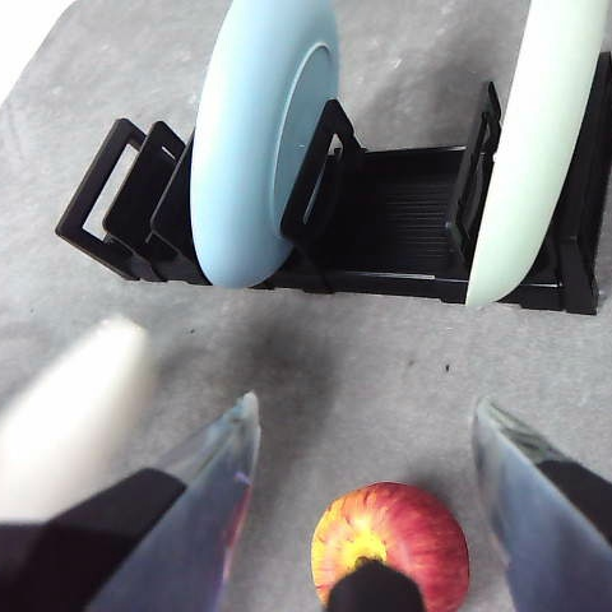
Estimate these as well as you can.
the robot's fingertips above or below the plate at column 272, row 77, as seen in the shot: below
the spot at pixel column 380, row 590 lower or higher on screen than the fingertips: lower
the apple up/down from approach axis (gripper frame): down: 11.0 cm
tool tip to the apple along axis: 8.6 cm
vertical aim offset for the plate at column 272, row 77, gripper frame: up: 7.4 cm
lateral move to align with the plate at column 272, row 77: left: 4.5 cm
